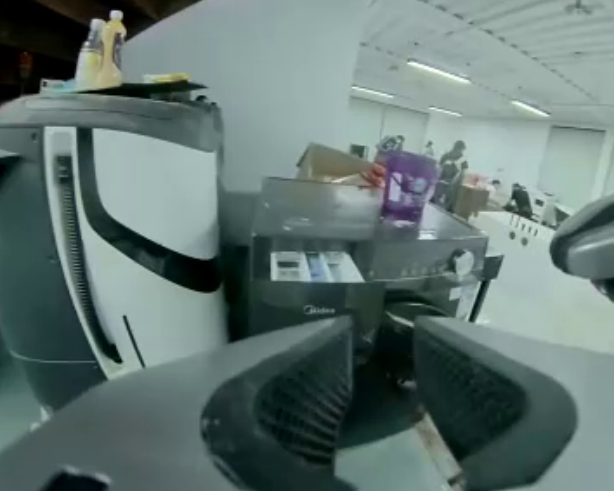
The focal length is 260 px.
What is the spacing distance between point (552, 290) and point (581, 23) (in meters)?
2.909

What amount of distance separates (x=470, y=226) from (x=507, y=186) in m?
5.981

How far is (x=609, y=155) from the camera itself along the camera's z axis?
2722 mm

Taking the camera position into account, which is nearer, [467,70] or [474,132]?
[467,70]

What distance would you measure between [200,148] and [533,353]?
0.724 m

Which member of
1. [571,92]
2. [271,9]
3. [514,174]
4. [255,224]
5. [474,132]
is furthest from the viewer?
[474,132]

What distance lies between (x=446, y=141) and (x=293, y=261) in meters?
6.813

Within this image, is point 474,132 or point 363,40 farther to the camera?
point 474,132

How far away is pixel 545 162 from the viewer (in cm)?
409.6

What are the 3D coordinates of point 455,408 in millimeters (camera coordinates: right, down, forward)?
(51, 65, 84)

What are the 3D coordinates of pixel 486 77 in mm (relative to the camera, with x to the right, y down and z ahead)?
(3151, -3023, 3317)

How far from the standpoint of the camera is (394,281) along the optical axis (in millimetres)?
585

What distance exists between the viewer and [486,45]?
227.9 centimetres

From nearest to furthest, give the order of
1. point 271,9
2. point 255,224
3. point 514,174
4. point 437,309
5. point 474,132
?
1. point 255,224
2. point 437,309
3. point 271,9
4. point 514,174
5. point 474,132

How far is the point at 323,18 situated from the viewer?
148.0cm

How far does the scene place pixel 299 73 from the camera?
1642mm

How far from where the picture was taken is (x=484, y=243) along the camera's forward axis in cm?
61.2

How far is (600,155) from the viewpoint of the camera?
290.0 centimetres

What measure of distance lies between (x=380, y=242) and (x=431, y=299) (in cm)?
23.4

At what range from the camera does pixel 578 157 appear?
3.357 meters

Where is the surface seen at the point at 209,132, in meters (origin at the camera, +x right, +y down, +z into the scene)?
(-0.282, -0.294, 0.688)

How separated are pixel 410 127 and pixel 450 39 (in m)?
3.090

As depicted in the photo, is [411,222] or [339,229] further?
[411,222]
